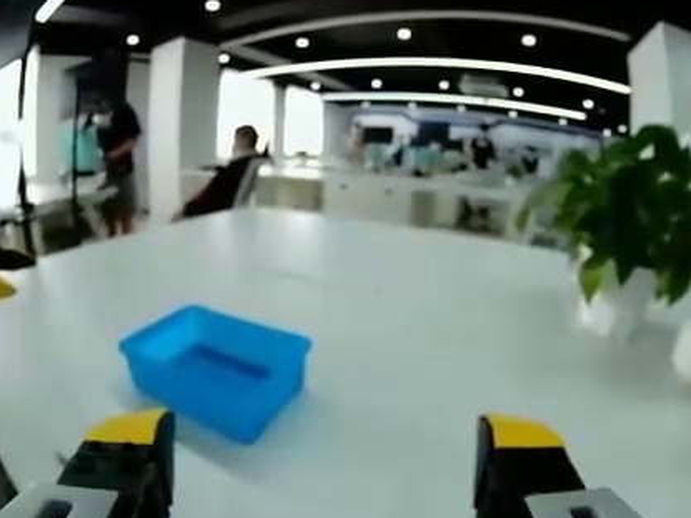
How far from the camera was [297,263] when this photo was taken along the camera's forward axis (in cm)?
72.7

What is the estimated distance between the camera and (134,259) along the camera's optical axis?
678 mm

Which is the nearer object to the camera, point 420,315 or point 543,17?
point 420,315

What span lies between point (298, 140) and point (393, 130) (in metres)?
1.416

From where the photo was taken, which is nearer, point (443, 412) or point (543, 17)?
point (443, 412)

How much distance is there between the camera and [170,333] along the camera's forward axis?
0.361m

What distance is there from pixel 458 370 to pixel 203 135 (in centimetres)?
415.4

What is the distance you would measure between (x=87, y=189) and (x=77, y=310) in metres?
1.836

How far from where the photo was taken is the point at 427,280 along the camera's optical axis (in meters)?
0.688

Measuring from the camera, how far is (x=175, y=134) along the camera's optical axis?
3.387 m

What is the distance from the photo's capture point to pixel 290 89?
4775 millimetres

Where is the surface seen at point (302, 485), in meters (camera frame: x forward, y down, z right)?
(0.231, 0.175, -0.030)

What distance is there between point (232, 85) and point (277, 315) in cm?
489.8

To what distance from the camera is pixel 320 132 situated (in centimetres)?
501.7

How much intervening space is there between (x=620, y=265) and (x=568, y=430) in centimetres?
24.9

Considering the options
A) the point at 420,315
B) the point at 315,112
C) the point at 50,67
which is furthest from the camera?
the point at 315,112

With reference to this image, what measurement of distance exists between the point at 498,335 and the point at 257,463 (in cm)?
37.8

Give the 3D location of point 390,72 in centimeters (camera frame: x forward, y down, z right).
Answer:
(461.1, -270.8, 69.3)

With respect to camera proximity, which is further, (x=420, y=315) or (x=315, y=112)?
(x=315, y=112)

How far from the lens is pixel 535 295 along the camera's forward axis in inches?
24.74

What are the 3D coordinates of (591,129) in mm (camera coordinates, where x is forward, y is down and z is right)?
(4245, -1952, 3889)

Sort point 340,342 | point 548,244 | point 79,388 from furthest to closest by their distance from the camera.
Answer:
point 548,244, point 340,342, point 79,388

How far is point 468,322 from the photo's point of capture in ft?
1.694
